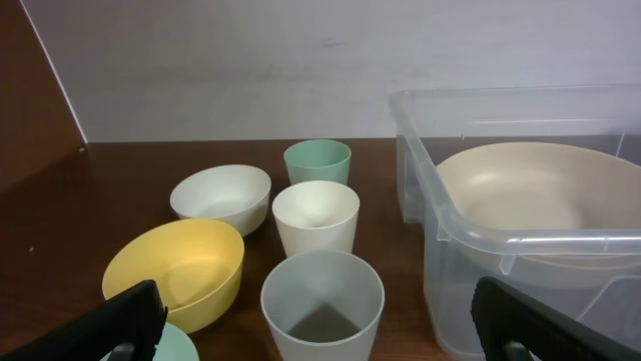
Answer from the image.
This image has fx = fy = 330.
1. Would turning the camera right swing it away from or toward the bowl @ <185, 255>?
away from
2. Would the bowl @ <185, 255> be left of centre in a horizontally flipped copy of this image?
no
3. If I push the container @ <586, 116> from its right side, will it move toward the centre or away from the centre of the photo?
toward the centre
